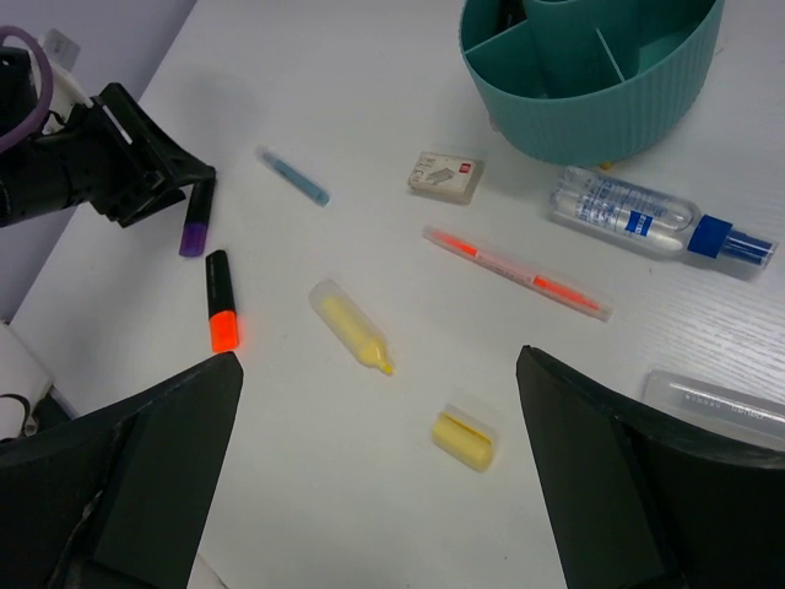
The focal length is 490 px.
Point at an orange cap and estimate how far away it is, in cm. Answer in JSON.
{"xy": [225, 334], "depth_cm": 43.7}
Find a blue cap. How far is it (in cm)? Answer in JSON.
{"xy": [715, 238], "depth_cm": 27.3}
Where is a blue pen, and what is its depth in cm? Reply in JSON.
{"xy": [309, 189], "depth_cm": 45.6}
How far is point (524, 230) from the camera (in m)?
0.353
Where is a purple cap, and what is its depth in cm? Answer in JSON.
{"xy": [194, 232], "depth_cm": 49.9}
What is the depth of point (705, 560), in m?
0.063
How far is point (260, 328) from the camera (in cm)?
43.8
